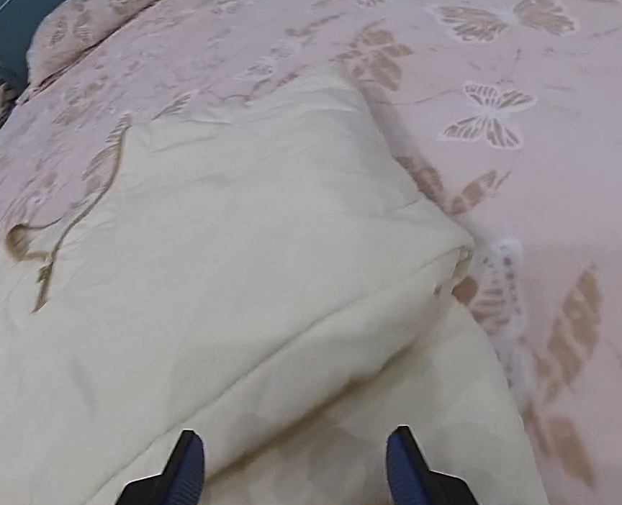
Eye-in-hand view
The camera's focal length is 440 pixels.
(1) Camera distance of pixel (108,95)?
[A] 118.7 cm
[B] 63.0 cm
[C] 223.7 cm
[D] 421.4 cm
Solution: [B] 63.0 cm
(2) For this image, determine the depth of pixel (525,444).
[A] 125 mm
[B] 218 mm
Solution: [A] 125 mm
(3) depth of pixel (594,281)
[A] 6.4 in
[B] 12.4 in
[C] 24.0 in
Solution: [A] 6.4 in
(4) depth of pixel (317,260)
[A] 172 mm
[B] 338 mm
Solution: [A] 172 mm
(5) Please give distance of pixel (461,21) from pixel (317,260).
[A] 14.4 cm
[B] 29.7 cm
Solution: [B] 29.7 cm
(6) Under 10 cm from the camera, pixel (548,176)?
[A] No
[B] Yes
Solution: [A] No
